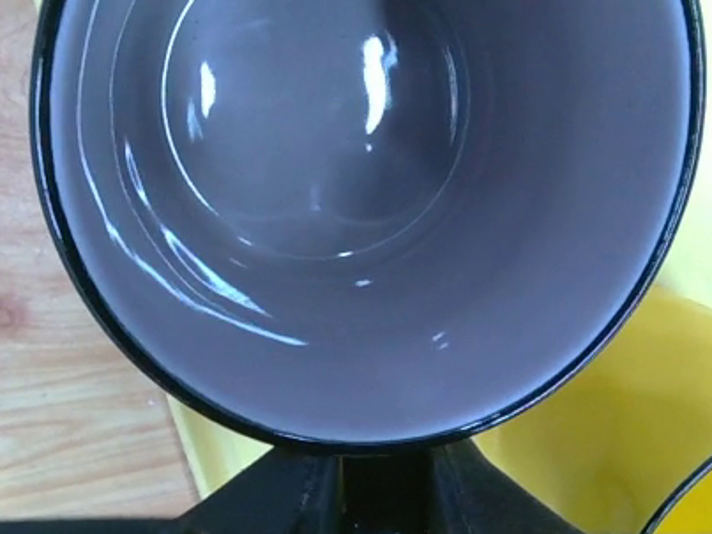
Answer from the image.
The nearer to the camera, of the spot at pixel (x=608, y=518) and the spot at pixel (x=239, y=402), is the spot at pixel (x=239, y=402).
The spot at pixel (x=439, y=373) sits 4in from the camera.
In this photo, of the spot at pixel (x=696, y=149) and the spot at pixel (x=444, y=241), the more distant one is the spot at pixel (x=444, y=241).
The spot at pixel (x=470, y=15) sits 5in from the camera.
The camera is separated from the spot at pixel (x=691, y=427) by 5in.
